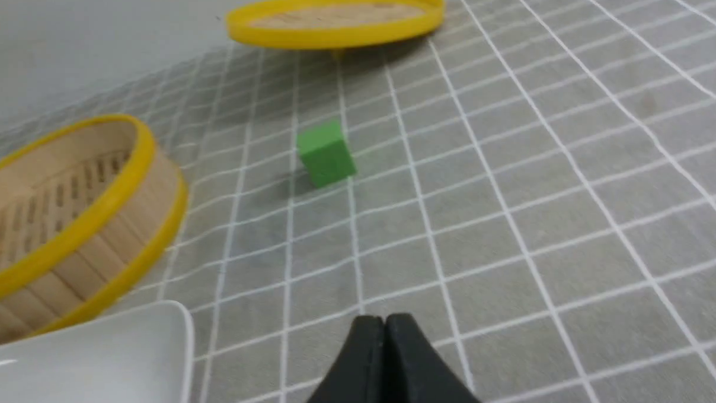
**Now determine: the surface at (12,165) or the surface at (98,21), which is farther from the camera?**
The surface at (98,21)

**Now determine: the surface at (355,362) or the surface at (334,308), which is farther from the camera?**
The surface at (334,308)

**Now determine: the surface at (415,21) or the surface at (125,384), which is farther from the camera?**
The surface at (415,21)

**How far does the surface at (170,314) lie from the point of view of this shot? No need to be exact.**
13 inches

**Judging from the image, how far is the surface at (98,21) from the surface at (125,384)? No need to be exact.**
24 inches

